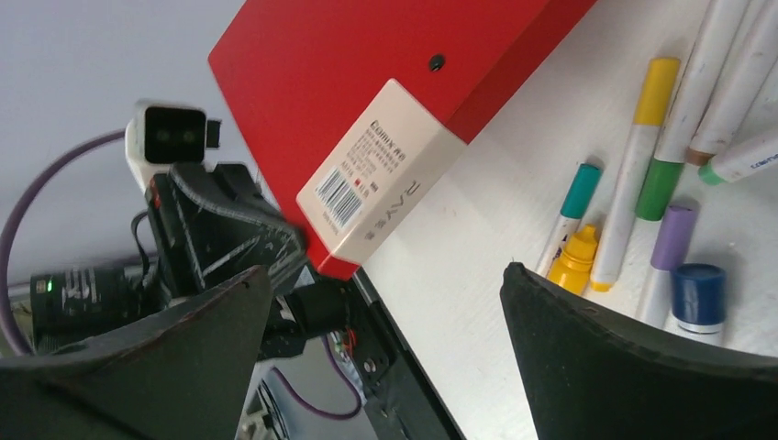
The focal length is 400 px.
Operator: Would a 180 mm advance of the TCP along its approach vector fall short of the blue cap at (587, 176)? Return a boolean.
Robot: false
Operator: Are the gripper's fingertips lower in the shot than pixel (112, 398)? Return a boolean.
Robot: false
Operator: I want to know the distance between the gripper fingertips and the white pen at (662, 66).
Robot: 159 mm
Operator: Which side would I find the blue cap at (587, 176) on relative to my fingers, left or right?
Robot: right
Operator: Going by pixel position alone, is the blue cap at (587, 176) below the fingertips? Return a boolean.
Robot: false
